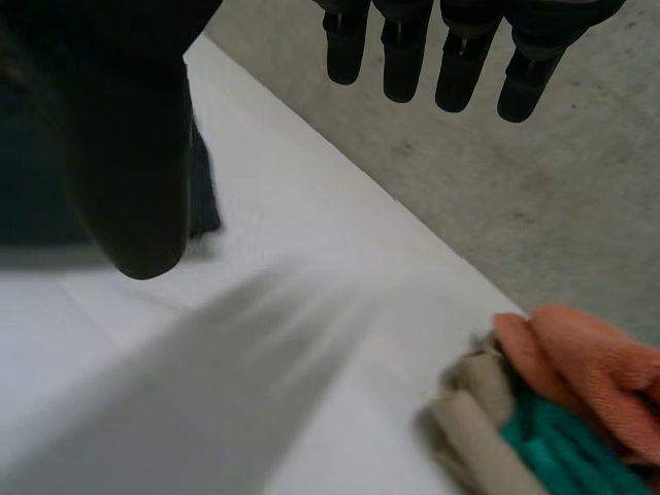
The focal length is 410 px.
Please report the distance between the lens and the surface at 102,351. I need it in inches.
Roughly 7.5 inches

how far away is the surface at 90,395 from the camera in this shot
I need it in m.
Roughly 0.174 meters

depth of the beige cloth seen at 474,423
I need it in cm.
Roughly 23.9 centimeters

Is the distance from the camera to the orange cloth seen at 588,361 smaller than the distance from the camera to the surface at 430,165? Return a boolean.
True

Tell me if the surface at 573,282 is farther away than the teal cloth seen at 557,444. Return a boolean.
True

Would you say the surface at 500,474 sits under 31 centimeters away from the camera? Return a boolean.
True

